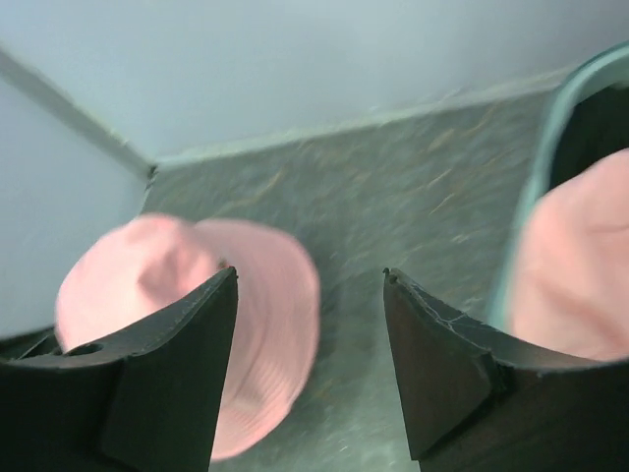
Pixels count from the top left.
Between the spot at pixel (564, 285) and the spot at pixel (289, 301), the one that lies farther from the camera is the spot at pixel (289, 301).
From the look of it, the spot at pixel (85, 341) is 0.299 metres from the camera.
Comparing how far the spot at pixel (97, 138) and the spot at pixel (99, 74) are from the camera, the nearer is the spot at pixel (99, 74).
